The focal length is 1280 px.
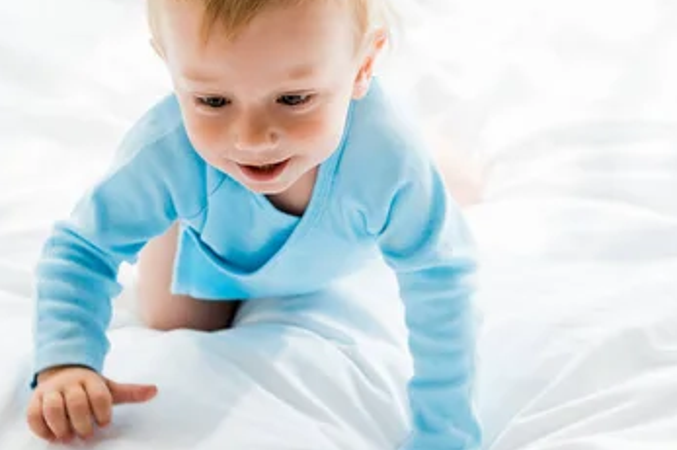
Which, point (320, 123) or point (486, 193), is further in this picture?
point (486, 193)

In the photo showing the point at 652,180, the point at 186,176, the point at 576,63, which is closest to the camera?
the point at 186,176

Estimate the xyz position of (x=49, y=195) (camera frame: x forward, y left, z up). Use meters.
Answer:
(1.22, 0.28, 0.03)

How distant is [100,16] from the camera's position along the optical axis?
4.96 feet

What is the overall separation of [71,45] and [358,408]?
0.64 m

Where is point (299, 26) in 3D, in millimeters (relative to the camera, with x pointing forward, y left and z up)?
(817, 25, 127)

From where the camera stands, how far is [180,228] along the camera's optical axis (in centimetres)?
107

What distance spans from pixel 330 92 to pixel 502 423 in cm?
32

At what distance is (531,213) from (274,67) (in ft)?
1.39

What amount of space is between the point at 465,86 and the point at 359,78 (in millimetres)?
480

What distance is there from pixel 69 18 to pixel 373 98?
631 mm

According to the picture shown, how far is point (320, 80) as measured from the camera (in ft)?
2.78

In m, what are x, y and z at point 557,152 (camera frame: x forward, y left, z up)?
(1.26, -0.21, 0.07)

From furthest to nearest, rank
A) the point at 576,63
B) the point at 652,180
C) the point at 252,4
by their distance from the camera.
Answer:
the point at 576,63 > the point at 652,180 > the point at 252,4

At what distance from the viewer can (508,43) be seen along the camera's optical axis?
4.77 ft

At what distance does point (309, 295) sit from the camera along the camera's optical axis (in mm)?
1110

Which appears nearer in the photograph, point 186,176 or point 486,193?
point 186,176

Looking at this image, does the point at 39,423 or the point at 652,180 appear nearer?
the point at 39,423

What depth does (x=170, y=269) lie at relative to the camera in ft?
3.59

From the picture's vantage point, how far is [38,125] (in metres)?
1.31

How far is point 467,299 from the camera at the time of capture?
3.23ft

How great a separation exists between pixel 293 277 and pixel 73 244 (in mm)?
187

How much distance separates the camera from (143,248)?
1.10 metres
